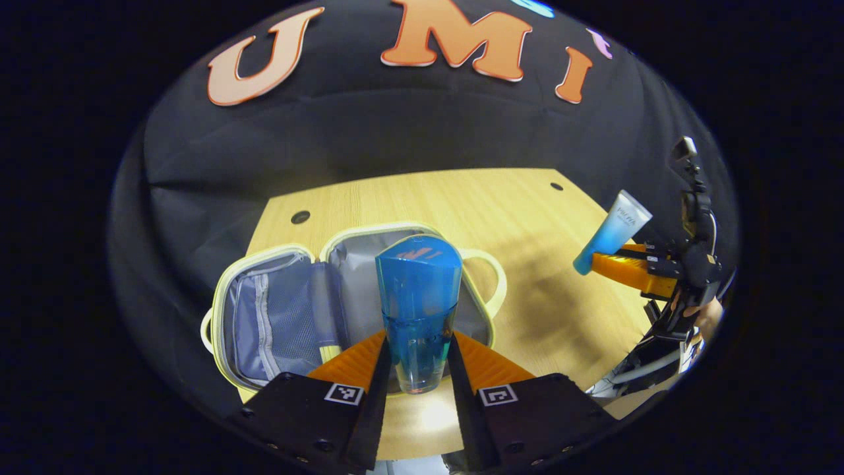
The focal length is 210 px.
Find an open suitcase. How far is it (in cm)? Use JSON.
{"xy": [290, 316], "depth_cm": 27.8}
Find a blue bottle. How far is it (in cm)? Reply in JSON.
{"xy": [418, 310], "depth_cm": 9.1}
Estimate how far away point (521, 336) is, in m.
0.310
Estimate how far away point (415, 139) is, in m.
0.528
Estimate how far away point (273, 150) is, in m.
0.400
